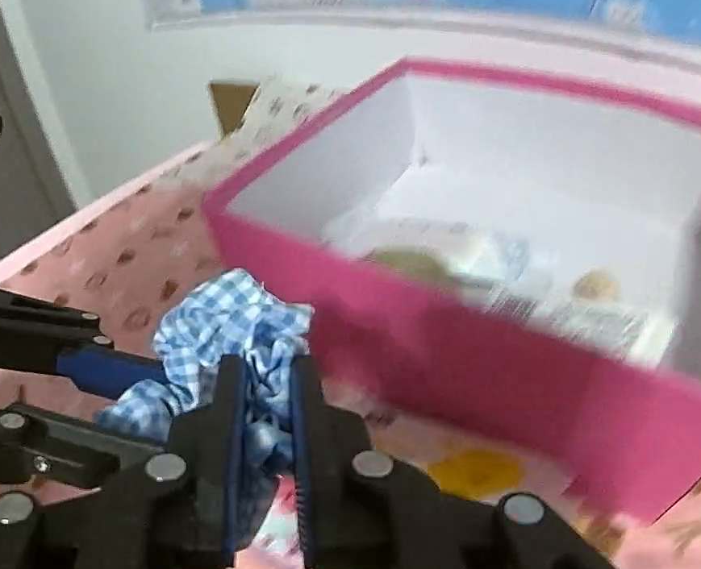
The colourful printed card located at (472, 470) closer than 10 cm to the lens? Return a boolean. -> false
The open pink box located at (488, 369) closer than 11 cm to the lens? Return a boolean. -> false
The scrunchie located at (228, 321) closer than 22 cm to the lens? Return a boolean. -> true
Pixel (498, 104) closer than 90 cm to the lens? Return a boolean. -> true
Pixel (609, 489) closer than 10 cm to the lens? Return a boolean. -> false
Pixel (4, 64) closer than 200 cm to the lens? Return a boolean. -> true
